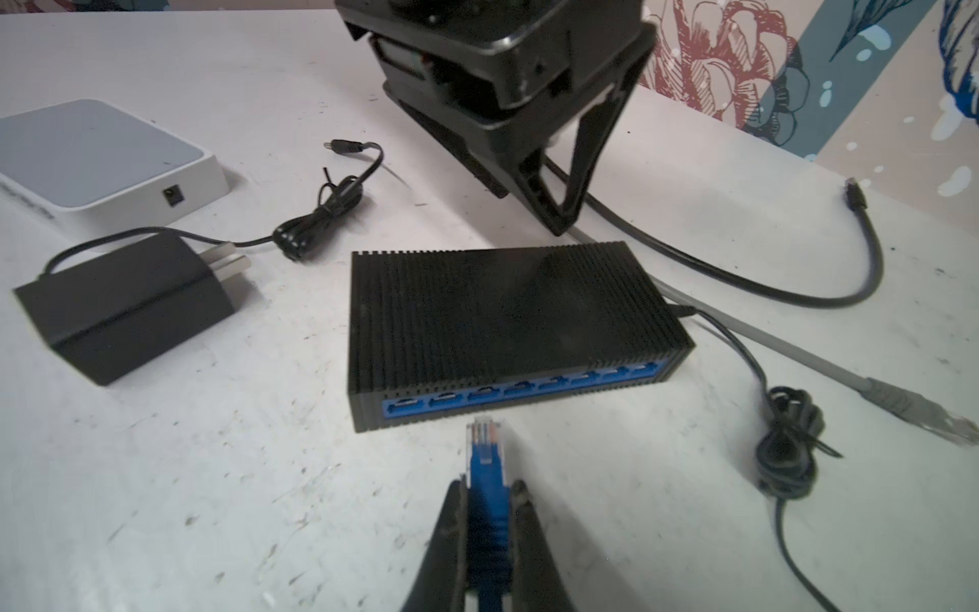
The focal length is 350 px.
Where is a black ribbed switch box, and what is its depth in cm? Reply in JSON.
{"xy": [477, 330], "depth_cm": 13.6}
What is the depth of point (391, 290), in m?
0.14
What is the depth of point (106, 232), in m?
0.16
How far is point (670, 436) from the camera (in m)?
0.15
